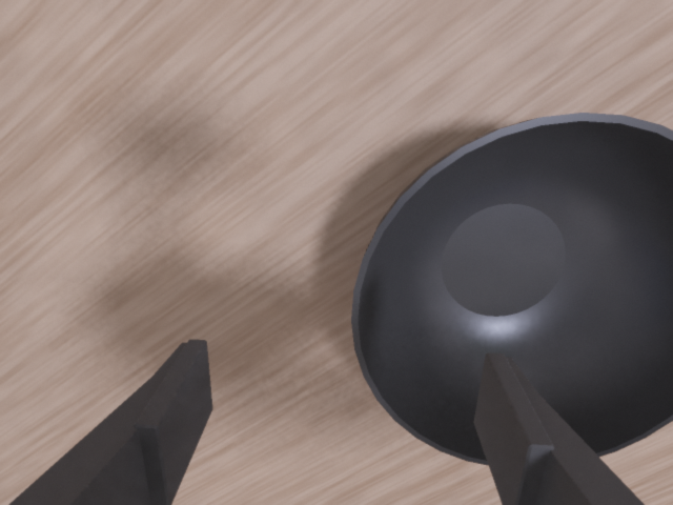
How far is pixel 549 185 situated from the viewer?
23.8 cm

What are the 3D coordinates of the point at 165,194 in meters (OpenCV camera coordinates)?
(-0.097, -0.033, 0.254)

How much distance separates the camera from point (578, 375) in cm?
25.4

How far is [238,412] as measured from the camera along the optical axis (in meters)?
0.31

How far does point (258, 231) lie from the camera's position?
261 mm

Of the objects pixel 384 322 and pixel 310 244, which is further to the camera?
pixel 310 244

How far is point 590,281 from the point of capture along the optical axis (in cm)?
25.7

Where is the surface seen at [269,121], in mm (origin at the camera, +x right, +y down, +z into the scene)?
(-35, -69, 238)

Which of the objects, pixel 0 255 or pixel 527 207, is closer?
pixel 527 207

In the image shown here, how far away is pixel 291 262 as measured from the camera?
0.877 ft

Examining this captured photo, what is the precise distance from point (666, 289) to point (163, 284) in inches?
10.93

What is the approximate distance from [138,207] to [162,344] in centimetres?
9.1

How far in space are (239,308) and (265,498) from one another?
160 mm

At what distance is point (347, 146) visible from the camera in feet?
0.79

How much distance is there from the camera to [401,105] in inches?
9.20

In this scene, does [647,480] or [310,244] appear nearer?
[310,244]

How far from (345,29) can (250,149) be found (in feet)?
0.25
